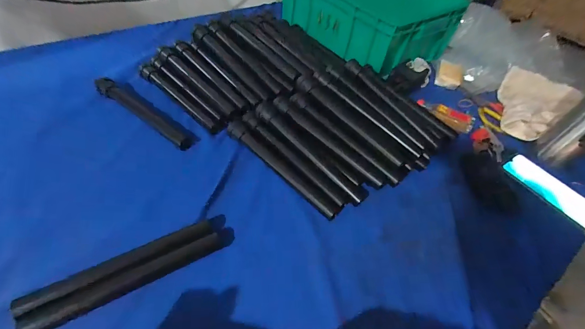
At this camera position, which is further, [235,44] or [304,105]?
[235,44]

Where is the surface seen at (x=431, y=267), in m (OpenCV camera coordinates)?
(0.196, 0.145, 0.403)

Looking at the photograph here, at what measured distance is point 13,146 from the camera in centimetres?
48.8

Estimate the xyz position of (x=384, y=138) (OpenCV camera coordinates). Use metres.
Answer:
(0.168, -0.047, 0.522)

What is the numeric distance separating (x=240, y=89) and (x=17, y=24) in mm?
855

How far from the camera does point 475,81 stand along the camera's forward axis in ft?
2.484

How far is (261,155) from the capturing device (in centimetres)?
50.7

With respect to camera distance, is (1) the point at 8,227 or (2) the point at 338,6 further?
(2) the point at 338,6

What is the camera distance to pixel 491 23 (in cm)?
76.5

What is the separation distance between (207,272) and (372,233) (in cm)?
24.3

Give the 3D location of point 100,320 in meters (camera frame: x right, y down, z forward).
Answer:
(-0.220, 0.179, 0.328)

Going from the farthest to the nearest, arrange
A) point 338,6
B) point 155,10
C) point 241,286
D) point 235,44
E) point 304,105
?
point 155,10 → point 338,6 → point 235,44 → point 304,105 → point 241,286

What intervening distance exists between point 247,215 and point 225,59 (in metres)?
0.368

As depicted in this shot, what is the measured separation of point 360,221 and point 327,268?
9.5 centimetres

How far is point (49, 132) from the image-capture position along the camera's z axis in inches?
20.26

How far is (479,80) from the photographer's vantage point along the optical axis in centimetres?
75.0

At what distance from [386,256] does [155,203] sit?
1.208ft

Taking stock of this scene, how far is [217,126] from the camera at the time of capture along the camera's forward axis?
0.547m

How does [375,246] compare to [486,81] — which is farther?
[486,81]

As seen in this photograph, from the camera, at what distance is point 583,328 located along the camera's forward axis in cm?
120.3

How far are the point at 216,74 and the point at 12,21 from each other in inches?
31.23

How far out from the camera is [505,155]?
0.575 metres

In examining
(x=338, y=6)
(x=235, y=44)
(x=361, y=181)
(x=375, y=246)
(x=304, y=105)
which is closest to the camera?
(x=375, y=246)
